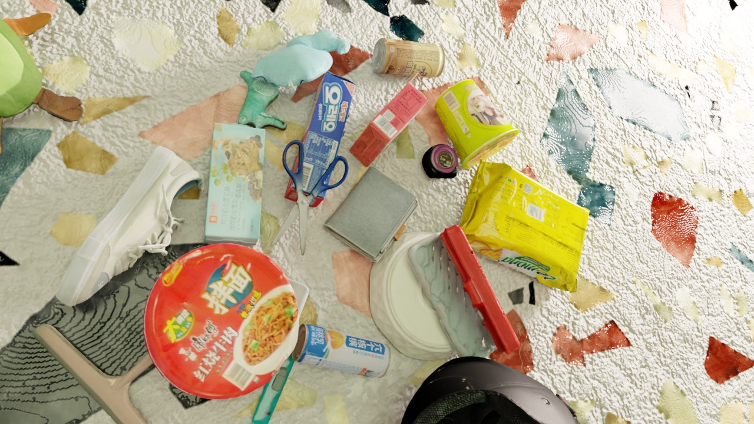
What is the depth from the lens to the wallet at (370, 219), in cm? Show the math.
Edge pixels: (395, 182), (348, 245)
Actual size parallel to the image plane ≈ 12.5 cm
Apparent size = sqrt((395 - 348)^2 + (245 - 182)^2) = 79 px
Focal length ≈ 540 px
Depth = focal length * actual size / apparent size = 540 * 12.5 / 79 = 85.4 cm
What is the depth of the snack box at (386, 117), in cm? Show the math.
Edge pixels: (419, 91), (356, 157)
Actual size parallel to the image plane ≈ 14.6 cm
Apparent size = sqrt((419 - 356)^2 + (157 - 91)^2) = 91 px
Depth = focal length * actual size / apparent size = 540 * 14.6 / 91 = 86.6 cm
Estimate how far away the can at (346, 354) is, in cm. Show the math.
Edge pixels: (297, 342), (389, 361)
Actual size parallel to the image plane ≈ 13.5 cm
Apparent size = sqrt((389 - 297)^2 + (361 - 342)^2) = 94 px
Depth = focal length * actual size / apparent size = 540 * 13.5 / 94 = 77.6 cm
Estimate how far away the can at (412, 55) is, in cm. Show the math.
Edge pixels: (373, 54), (444, 63)
Actual size parallel to the image plane ≈ 12.4 cm
Apparent size = sqrt((444 - 373)^2 + (63 - 54)^2) = 72 px
Depth = focal length * actual size / apparent size = 540 * 12.4 / 72 = 93.0 cm
